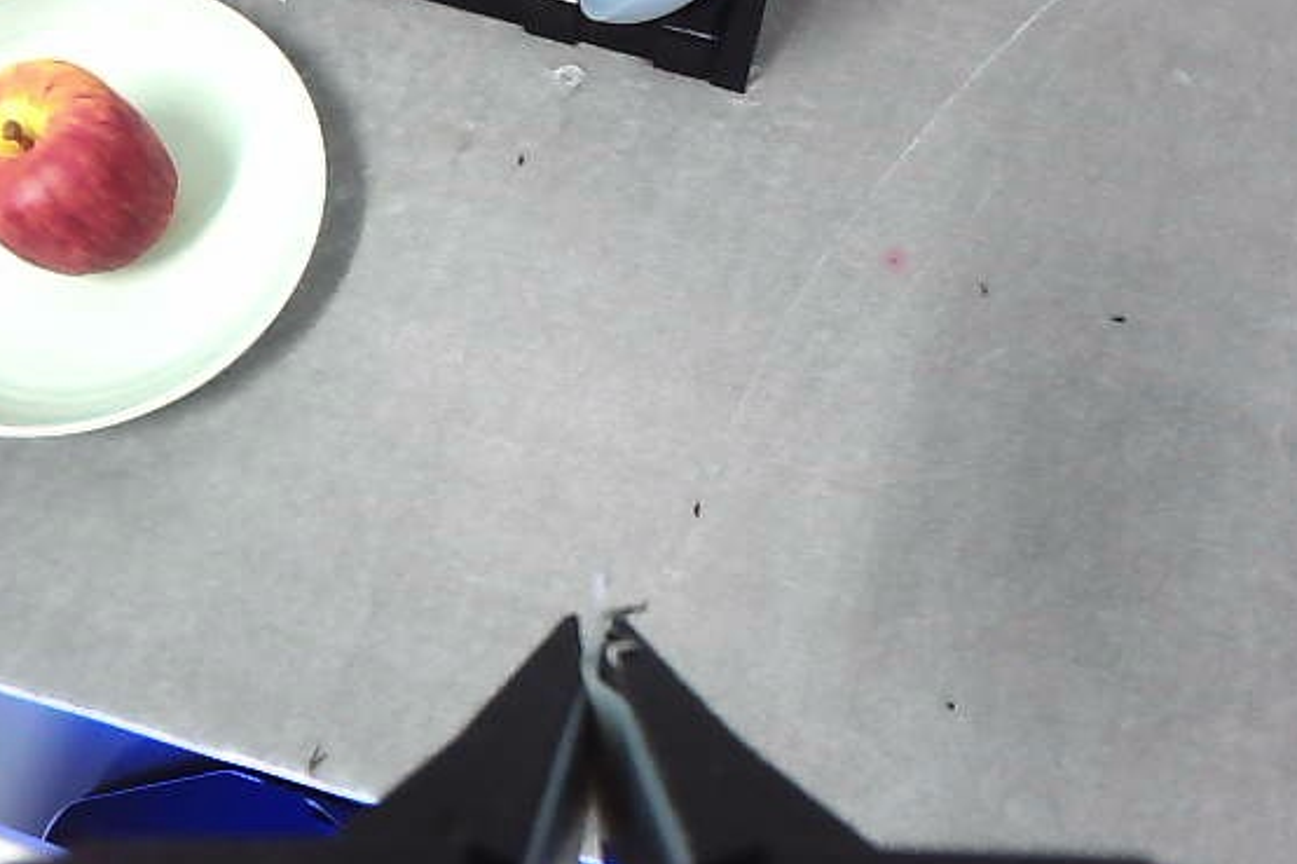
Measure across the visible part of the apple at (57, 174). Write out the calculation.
True span ≈ 6.6 cm
Edges: (0, 242), (123, 98)
Span in pixels = √((123 − 0)² + (242 − 98)²) = 189 px
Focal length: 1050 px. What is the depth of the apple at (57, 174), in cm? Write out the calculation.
Distance = focal length × true span / span in pixels = 1050 × 6.6 / 189 = 36.7 cm
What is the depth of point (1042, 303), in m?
0.424
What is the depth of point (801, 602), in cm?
38.7
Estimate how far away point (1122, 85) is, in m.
0.454
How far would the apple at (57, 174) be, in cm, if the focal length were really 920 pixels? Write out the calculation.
Distance = focal length × true span / span in pixels = 920 × 6.6 / 189 = 32.1 cm
